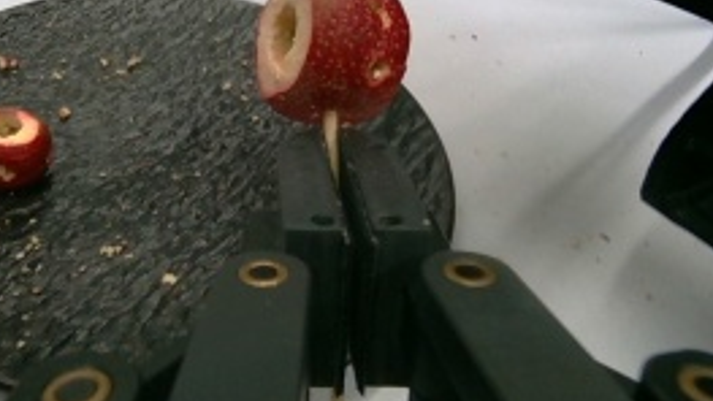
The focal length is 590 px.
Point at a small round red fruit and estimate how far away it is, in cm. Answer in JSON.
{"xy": [1, 147], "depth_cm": 18.7}
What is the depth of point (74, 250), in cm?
18.3
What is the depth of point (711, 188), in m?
0.171
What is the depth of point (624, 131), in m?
0.300
